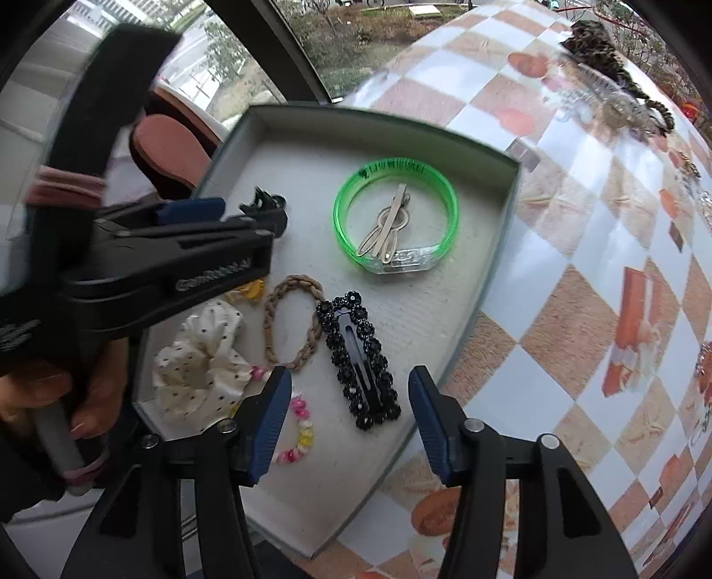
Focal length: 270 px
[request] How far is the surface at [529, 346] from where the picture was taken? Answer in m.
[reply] 0.140
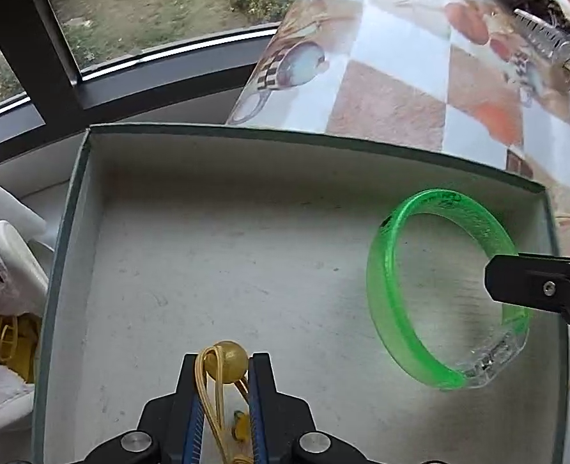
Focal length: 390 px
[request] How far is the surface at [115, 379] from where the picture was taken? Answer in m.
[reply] 0.138
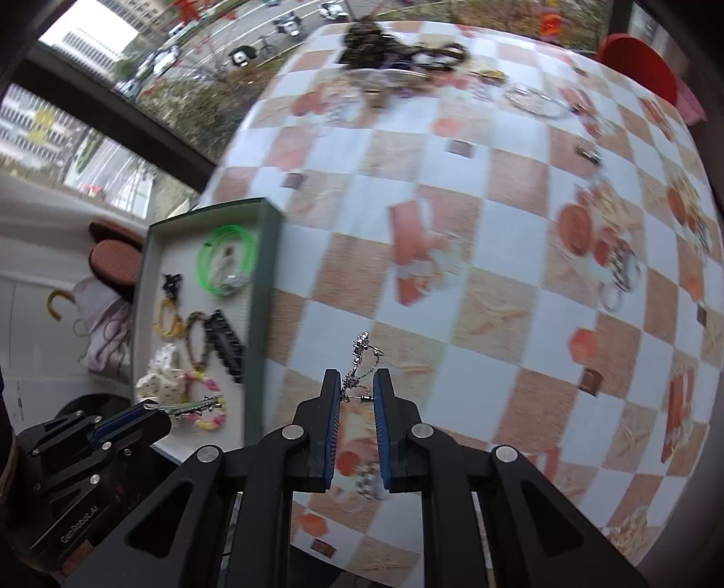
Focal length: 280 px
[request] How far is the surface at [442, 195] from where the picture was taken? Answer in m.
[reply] 0.230
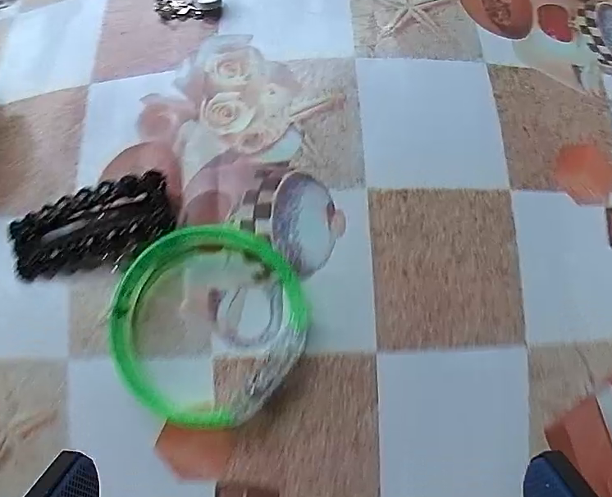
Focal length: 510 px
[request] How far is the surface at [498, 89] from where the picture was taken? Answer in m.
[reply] 0.218
